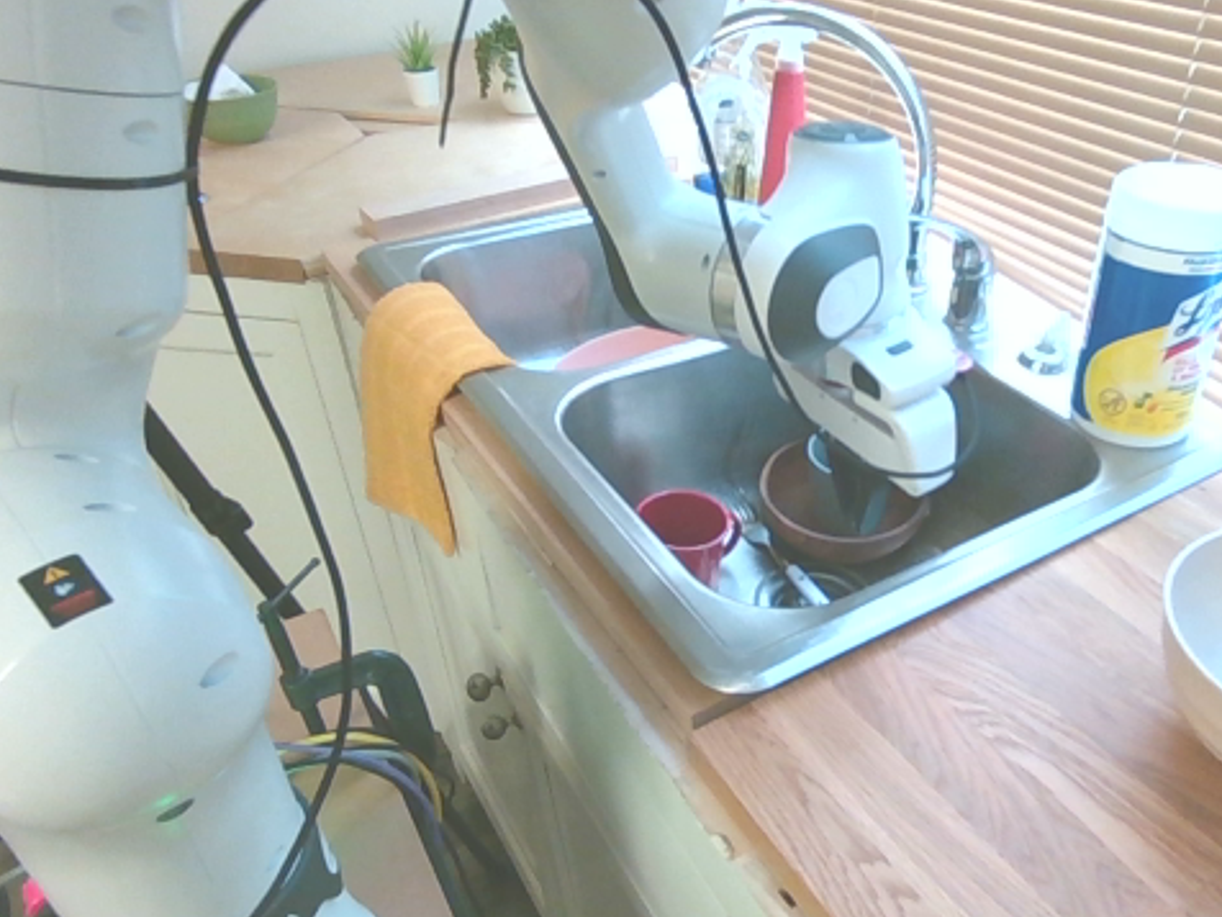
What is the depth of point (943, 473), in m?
0.760
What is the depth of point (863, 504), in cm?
85.6
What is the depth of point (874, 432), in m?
0.775
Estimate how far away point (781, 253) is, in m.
0.625
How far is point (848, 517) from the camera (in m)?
0.892
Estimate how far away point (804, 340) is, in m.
0.639
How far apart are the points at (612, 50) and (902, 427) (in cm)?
34.5
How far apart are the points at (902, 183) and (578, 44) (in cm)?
28.2
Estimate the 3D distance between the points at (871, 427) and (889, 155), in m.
0.202
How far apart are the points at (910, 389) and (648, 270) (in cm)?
19.9
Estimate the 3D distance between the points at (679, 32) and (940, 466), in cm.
38.5
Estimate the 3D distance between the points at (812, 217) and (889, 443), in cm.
19.3
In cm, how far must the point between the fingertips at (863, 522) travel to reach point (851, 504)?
2.3
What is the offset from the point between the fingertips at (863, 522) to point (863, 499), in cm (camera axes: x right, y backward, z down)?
-0.5, 4.6, -2.0
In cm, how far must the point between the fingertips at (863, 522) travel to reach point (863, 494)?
5.6
